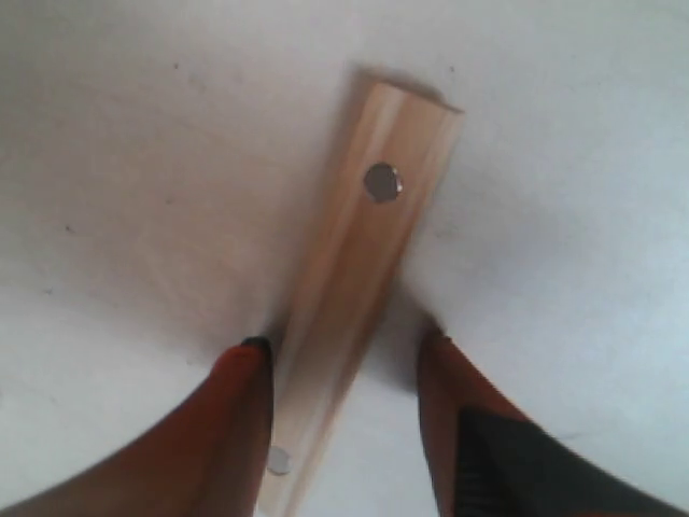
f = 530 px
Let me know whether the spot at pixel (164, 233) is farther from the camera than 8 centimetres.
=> Yes
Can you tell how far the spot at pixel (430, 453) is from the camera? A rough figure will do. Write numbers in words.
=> Eleven centimetres
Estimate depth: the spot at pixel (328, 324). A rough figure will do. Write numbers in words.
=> Twelve centimetres
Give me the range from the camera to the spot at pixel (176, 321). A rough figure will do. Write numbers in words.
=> Thirteen centimetres
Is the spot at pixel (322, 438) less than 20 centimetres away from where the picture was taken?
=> Yes
